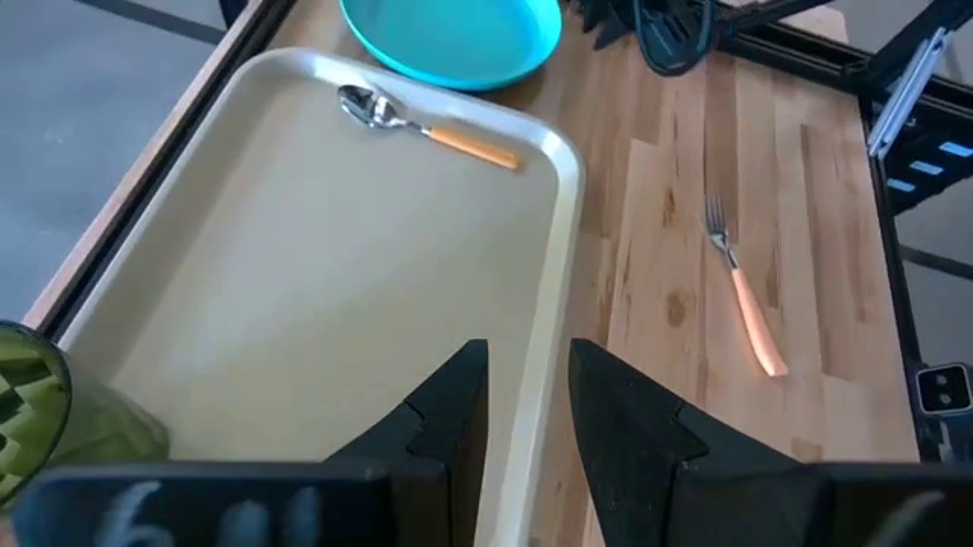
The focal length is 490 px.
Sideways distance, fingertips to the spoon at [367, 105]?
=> 13.2 cm left to line up with the spoon at [367, 105].
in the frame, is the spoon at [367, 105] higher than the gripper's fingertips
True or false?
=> True.
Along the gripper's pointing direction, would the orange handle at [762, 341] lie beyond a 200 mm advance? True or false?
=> true
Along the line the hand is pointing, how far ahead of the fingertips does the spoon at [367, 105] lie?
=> I'd say 41.4 cm.
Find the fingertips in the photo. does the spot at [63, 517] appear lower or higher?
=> The spot at [63, 517] is lower in the photo.
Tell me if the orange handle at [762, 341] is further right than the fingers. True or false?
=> true
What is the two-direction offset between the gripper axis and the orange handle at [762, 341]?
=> Aligning the claw with the orange handle at [762, 341] in gripper coordinates takes 25.2 cm right and 16.3 cm down.
